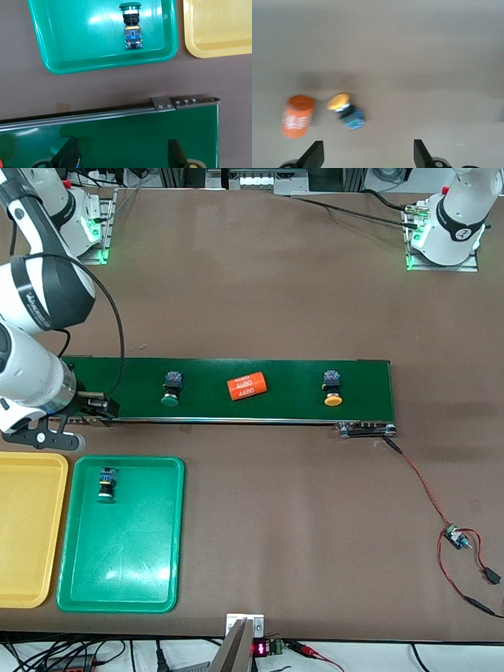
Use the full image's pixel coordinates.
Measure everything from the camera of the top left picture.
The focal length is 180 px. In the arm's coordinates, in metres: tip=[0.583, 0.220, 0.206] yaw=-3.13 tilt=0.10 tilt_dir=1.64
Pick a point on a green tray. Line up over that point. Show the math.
Green tray: at (79, 24)
Going straight down, the gripper lands at: (129, 88)
Error right in the picture: about -0.092 m
Error up in the picture: about 0.127 m
Picture right, in the arm's axes = (cos(yaw), sin(yaw)) = (cos(-3.13), sin(-3.13)) = (-1.000, -0.012)
Picture up, in the arm's axes = (-sin(yaw), cos(yaw)) = (0.012, -1.000)
Move = error right * picture right + error up * picture up = -0.092 * (-1.000, -0.012) + 0.127 * (0.012, -1.000) = (0.094, -0.126) m
New position = tip + move = (0.583, 0.220) + (0.094, -0.126) = (0.677, 0.094) m
Length of the move = sqrt(0.094^2 + (-0.126)^2) = 0.157 m
Lined up already (within 0.02 m)? 0.157 >= 0.02, so no
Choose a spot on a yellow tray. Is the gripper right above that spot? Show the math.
Yellow tray: at (232, 11)
Going straight down, the gripper lands at: (129, 88)
Error right in the picture: about 0.196 m
Error up in the picture: about 0.147 m
Picture right, in the arm's axes = (cos(yaw), sin(yaw)) = (cos(-3.13), sin(-3.13)) = (-1.000, -0.012)
Picture up, in the arm's axes = (-sin(yaw), cos(yaw)) = (0.012, -1.000)
Move = error right * picture right + error up * picture up = 0.196 * (-1.000, -0.012) + 0.147 * (0.012, -1.000) = (-0.194, -0.149) m
New position = tip + move = (0.583, 0.220) + (-0.194, -0.149) = (0.389, 0.071) m
Length of the move = sqrt((-0.194)^2 + (-0.149)^2) = 0.245 m
Lined up (within 0.02 m)? 0.245 >= 0.02, so no
